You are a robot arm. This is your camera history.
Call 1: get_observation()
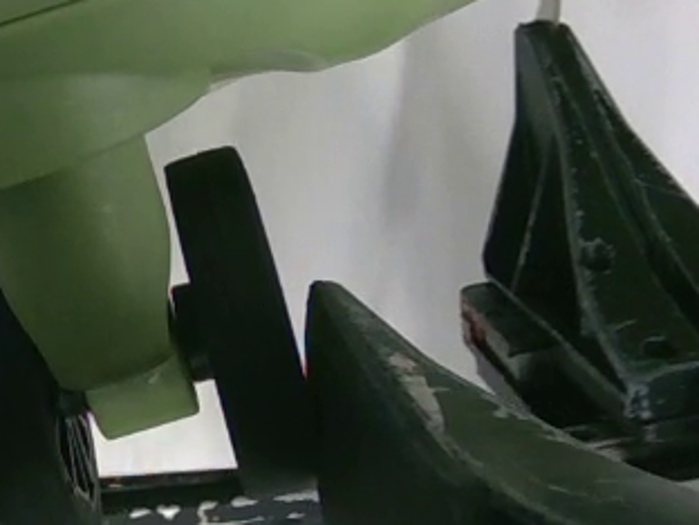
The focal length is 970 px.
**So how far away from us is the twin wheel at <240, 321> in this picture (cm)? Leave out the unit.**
13.3

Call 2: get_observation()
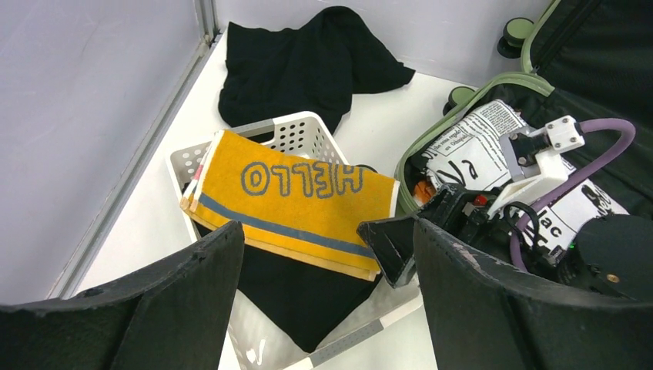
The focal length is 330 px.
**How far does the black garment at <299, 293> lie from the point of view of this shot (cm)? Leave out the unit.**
38.6

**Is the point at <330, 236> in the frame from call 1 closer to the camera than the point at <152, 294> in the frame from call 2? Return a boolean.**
false

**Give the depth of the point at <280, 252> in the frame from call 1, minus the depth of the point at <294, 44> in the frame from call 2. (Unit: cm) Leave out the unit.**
-22.9

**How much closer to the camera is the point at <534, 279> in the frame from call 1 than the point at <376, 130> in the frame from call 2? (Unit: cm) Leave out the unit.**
28.5

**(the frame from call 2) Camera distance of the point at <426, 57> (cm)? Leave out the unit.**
69.9

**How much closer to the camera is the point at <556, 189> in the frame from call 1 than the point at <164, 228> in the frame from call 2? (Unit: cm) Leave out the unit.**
13.8

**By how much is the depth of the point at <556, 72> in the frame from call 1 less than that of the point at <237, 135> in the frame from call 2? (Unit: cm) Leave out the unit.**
12.9

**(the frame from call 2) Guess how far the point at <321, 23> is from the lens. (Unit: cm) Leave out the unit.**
57.0

